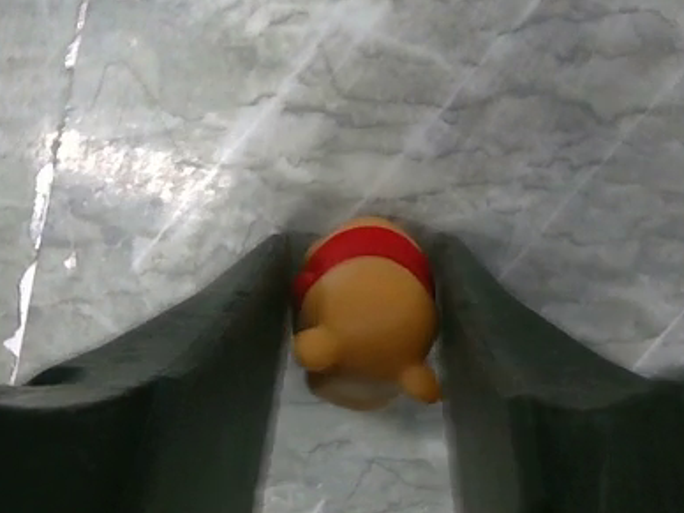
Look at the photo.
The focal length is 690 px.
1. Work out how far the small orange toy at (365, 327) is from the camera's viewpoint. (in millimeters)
114 mm.
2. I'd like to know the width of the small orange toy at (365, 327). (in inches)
1.0 in.
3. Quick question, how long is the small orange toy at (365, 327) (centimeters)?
3.6 cm.
